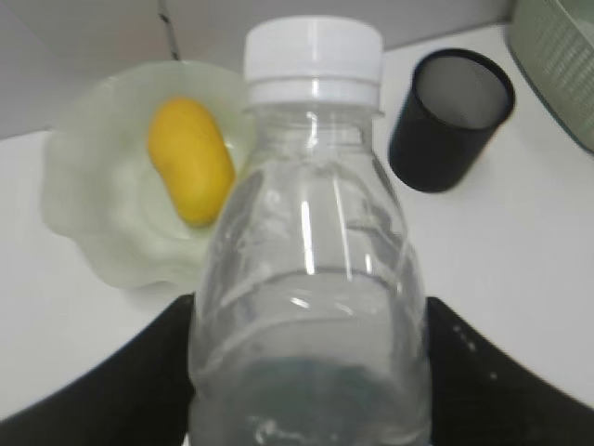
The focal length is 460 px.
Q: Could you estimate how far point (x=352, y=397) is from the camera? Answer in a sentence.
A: It's 9.1 centimetres away.
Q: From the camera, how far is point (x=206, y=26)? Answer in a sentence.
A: That's 39.1 centimetres.
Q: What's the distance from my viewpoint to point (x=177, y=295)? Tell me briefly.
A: Depth: 38.0 centimetres.
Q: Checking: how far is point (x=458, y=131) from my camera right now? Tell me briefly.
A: Somewhere near 35.0 centimetres.
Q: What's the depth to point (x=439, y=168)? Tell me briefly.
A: Looks like 39.3 centimetres.
